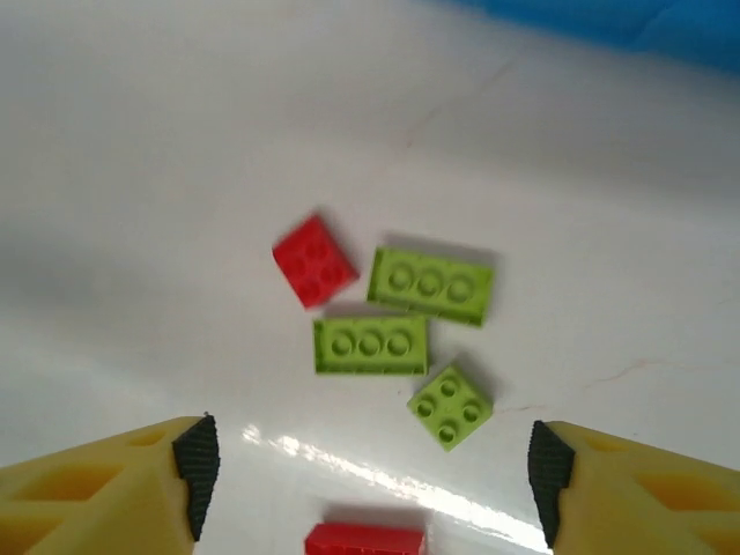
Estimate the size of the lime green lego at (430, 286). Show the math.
Actual size ≈ 6.4 cm
Edges: (371, 274), (489, 298)
Apparent size = √((489 - 371)² + (298 - 274)²) = 120 px
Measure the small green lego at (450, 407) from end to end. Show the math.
Actual size ≈ 3.3 cm
Edges: (427, 428), (475, 386)
Apparent size = √((475 - 427)² + (428 - 386)²) = 64 px
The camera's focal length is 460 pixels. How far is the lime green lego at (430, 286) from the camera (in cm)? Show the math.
Distance from the camera = focal length × actual size / apparent size = 460 × 6.4 / 120 = 24.5 cm
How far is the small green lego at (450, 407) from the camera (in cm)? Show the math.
Distance from the camera = focal length × actual size / apparent size = 460 × 3.3 / 64 = 23.7 cm
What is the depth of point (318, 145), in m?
0.269
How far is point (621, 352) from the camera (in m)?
0.223
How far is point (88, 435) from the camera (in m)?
0.317
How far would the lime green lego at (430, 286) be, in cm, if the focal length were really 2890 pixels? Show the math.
Distance from the camera = focal length × actual size / apparent size = 2890 × 6.4 / 120 = 154.1 cm
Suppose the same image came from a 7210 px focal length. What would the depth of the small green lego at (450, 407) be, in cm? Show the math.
Distance from the camera = focal length × actual size / apparent size = 7210 × 3.3 / 64 = 371.8 cm
